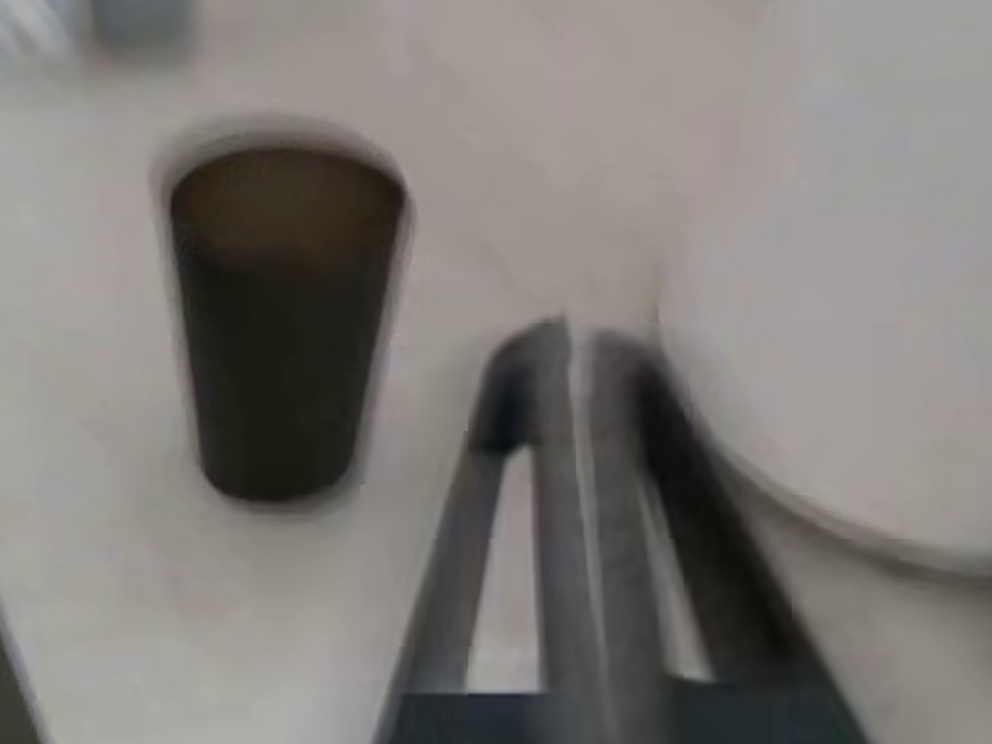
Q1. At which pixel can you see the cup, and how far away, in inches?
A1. 285,315, 13 inches

